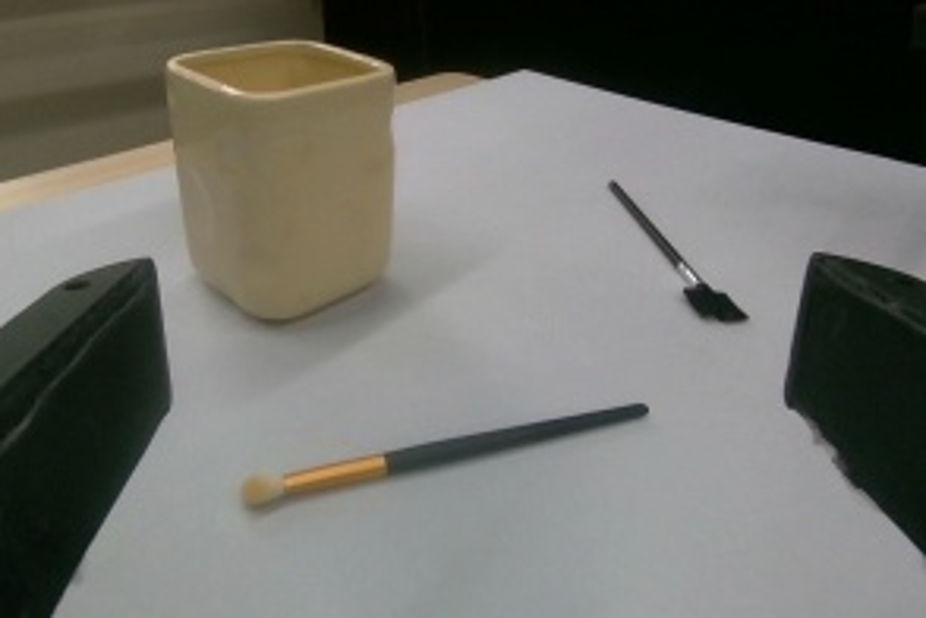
Input: Which is at less depth: the cup or the gold ferrule?
Output: The gold ferrule.
Input: With the gripper opened to 5cm, will the cup fit between the fingers? Write 1 for yes and 0 for no.
Output: 0
Input: What's the 3D distance the cup at (281, 174) to the gold ferrule at (338, 474)? Answer in centimetres. No need to be exact.
Output: 12cm.
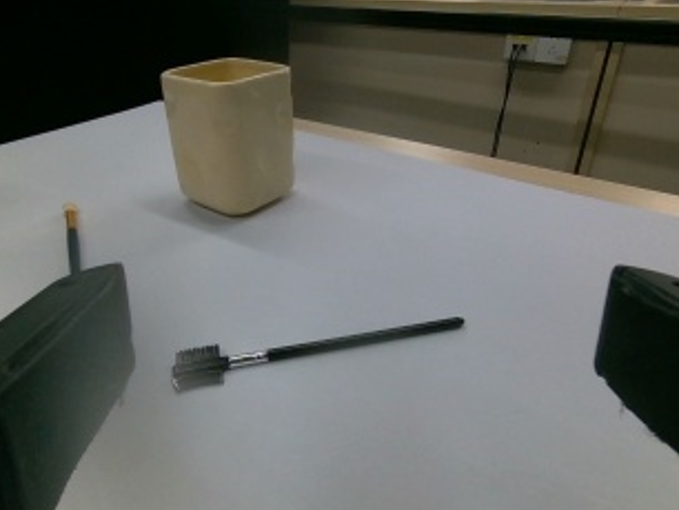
Input: With the gripper opened to 6cm, will the cream square cup fit between the fingers? Write 1 for yes and 0 for no.
Output: 0
